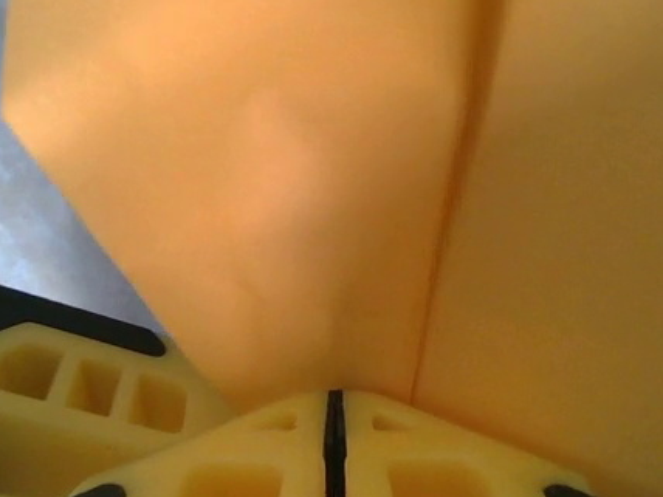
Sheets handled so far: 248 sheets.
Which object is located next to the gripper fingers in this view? A large orange, sheet-like object is next to the gripper fingers.
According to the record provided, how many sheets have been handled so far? A total of 248 sheets have been handled so far.
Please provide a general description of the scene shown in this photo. A large orange, sheet-like surface with a crease or seam running down it fills most of the view. Pale yellow gripper fingers with hollow openings and black edges appear along the bottom, and a patch of blue-grey background is visible at the left.
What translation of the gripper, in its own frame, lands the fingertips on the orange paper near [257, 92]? 0.012 metres to the left / 0.047 metres up / 0.016 metres forward
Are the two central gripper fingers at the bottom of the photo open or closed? Closed, or nearly so
